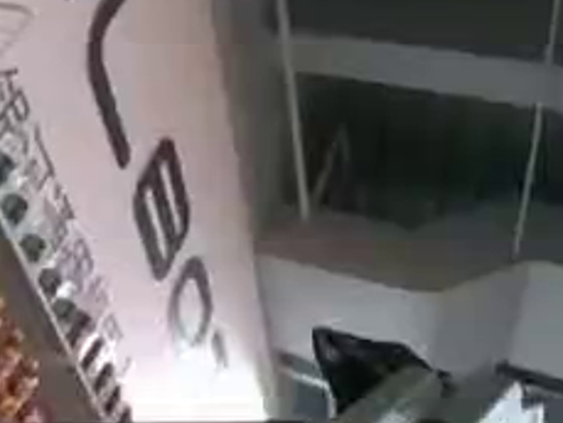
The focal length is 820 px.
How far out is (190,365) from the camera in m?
2.288

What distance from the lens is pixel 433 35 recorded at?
2.119 metres

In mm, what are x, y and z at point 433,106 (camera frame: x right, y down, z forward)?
(439, -315, 2568)

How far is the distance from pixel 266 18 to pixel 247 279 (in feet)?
2.640

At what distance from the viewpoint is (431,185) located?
8.854 feet

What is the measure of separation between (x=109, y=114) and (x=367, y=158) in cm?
129.6

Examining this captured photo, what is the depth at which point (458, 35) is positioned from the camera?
82.66 inches

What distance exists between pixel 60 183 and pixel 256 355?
144.9cm

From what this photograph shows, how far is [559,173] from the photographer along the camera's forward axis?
8.306ft

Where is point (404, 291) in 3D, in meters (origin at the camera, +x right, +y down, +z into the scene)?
(0.330, 0.221, 2.442)

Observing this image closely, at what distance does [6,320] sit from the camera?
3.706 feet

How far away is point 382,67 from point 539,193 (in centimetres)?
70.4

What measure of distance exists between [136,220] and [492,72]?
92.9 centimetres

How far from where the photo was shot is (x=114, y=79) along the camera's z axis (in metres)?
1.635

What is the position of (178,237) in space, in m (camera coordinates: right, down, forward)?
(-0.265, 0.065, 2.069)

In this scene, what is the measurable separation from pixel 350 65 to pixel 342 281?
0.664 metres

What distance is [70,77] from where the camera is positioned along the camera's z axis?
58.14 inches

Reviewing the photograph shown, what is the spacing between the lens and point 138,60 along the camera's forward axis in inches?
67.28
